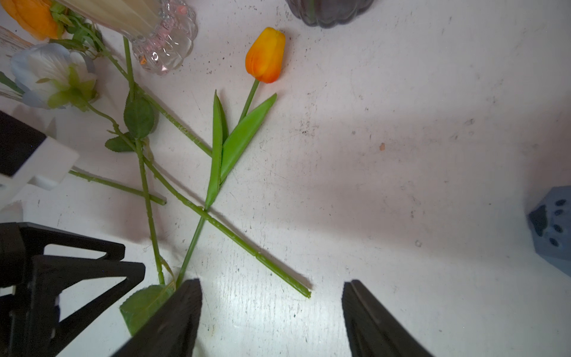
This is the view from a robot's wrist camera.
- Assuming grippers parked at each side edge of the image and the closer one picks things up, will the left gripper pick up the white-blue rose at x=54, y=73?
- yes
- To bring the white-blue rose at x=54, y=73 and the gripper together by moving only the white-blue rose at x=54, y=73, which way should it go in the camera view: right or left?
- right
